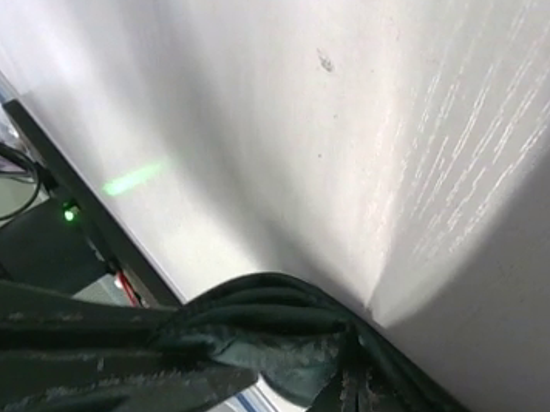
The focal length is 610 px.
Q: How far away from the viewer does the spot at (288,357) sit, in centimeters?
A: 16.1 centimetres
Q: Is the spot at (509,182) or the spot at (246,283) the nearer one?
A: The spot at (509,182)
Q: From the camera, how far is the cloth near (285,340), in centimeters?
A: 16.0 centimetres
Q: Is it more than 20 centimetres from the camera to the spot at (340,401)?
A: No
Q: Under 30 centimetres from the camera, the spot at (354,324)?
A: Yes
Q: So how far away from us is the spot at (113,349) in this picture, in centimeters?
A: 15.6 centimetres
Q: Could you estimate how far the spot at (448,347) is from the camera, in centimeters?
A: 11.5 centimetres
Q: how far the spot at (288,357) from the cloth near (285,340)
(in centimeters)
A: 0.5 centimetres
